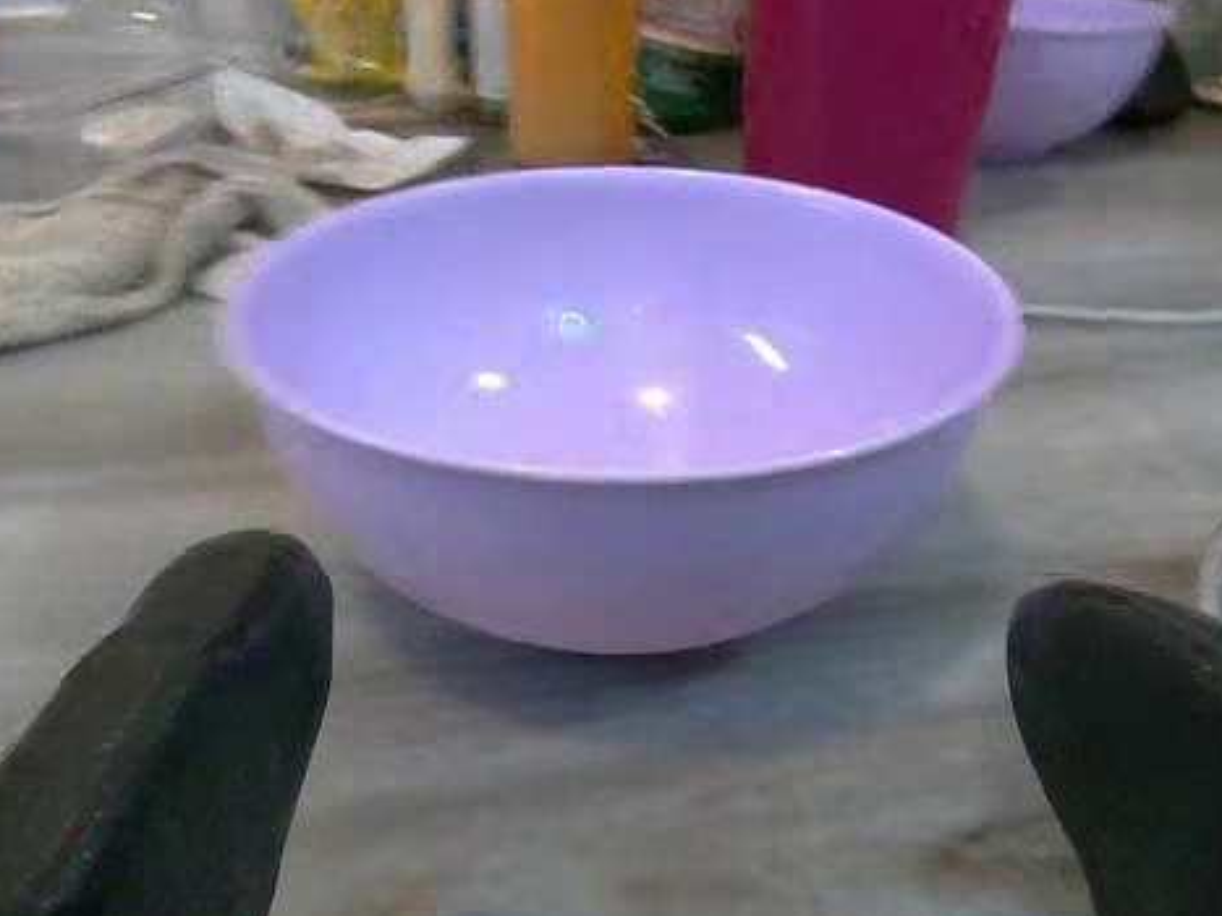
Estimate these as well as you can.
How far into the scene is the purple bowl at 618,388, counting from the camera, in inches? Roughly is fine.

about 9 in

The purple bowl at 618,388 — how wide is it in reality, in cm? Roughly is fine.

about 11 cm

